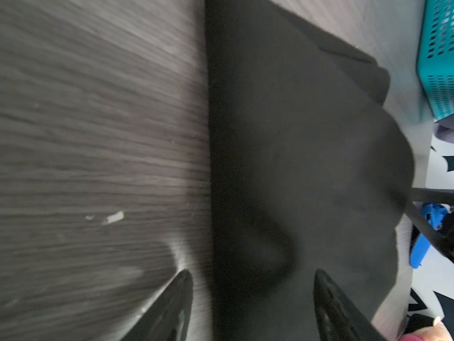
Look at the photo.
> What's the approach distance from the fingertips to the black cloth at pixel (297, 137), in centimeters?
3.7
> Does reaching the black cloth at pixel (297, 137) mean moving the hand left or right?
right
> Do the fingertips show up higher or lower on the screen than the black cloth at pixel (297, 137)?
lower
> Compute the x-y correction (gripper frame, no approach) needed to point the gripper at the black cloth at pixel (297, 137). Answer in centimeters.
right: 2.6, up: 5.6
